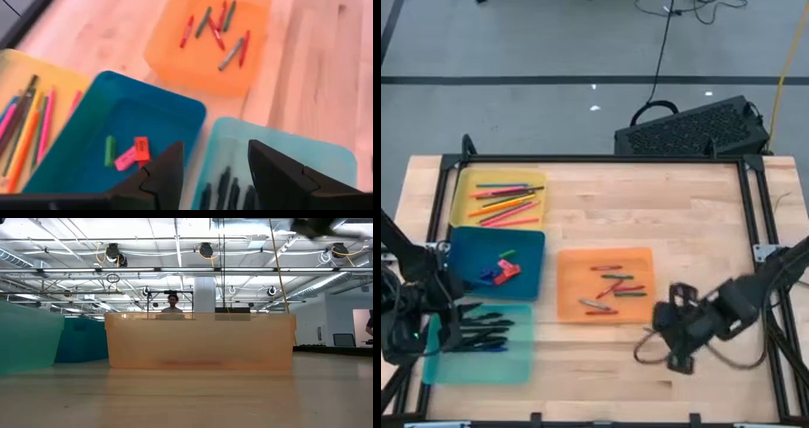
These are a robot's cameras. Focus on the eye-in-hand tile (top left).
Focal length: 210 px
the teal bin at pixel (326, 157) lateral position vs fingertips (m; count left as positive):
-0.19
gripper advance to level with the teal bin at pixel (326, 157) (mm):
190
